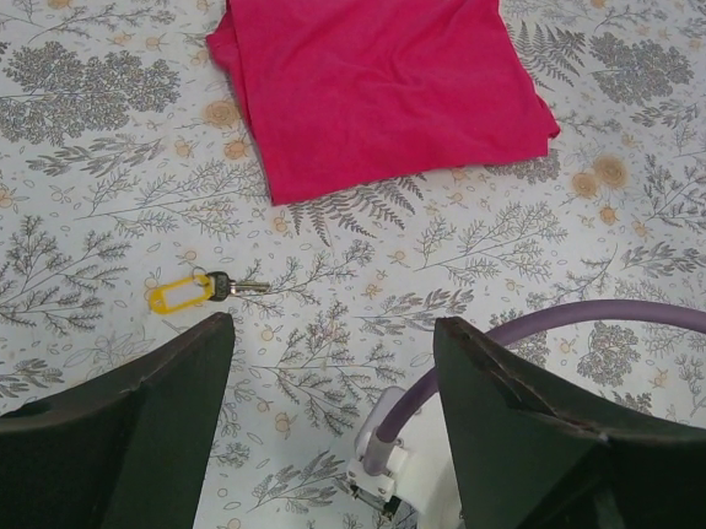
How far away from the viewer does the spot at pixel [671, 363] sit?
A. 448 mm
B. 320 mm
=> A.
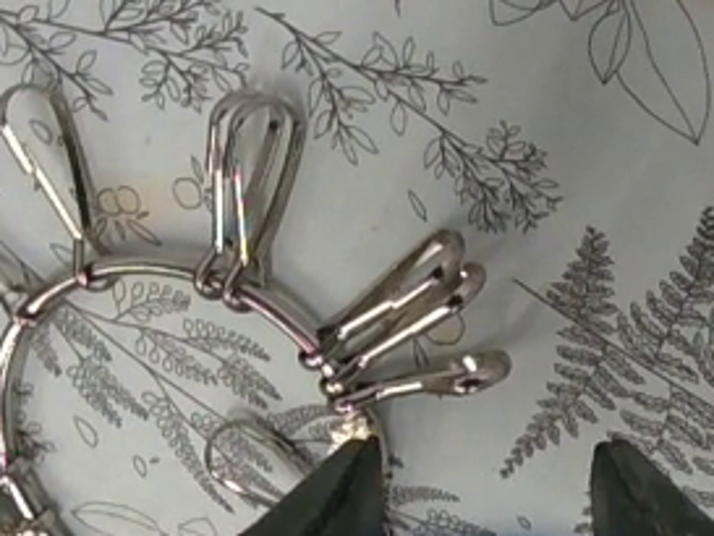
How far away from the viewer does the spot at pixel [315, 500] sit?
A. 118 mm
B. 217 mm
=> A.
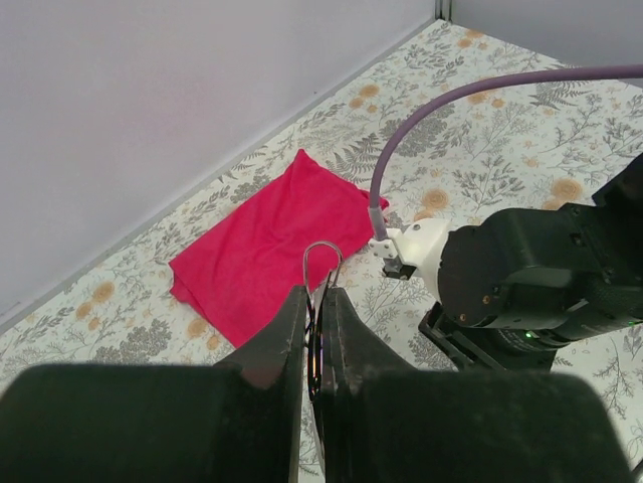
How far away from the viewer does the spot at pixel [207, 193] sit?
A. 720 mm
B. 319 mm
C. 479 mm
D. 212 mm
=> A.
